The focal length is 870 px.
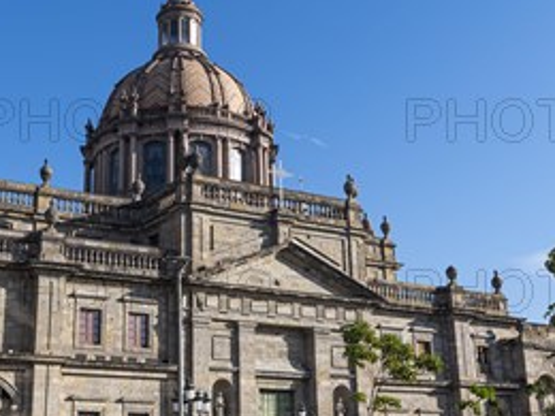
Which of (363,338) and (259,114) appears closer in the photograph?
(363,338)

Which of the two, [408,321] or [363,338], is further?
[408,321]

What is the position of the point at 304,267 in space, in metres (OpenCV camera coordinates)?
(1.25, 2.91, 42.79)

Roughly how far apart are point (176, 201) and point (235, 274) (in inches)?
173

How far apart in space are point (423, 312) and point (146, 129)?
2087cm

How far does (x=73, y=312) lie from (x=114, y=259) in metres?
3.12

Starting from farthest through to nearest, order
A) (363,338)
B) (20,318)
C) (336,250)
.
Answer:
1. (336,250)
2. (20,318)
3. (363,338)

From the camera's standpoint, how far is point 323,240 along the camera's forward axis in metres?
44.6

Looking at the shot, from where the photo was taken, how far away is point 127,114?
2176 inches

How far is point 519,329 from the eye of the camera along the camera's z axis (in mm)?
50380

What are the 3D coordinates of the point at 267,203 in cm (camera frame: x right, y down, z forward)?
(-51, -21, 4313)

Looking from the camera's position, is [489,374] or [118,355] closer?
[118,355]

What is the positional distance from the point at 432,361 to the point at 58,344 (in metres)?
15.1

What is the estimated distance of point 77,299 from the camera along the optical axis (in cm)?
3634

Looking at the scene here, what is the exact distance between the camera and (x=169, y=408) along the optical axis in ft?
122

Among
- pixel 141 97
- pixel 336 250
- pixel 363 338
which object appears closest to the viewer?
pixel 363 338

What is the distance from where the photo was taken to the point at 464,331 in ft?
156

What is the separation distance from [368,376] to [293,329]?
445cm

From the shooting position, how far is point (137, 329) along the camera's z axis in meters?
37.8

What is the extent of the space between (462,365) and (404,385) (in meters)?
3.72

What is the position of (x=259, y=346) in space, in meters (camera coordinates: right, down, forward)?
(-0.89, 6.43, 40.64)

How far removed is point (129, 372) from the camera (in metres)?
36.8

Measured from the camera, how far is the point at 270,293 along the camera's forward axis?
41.0 metres
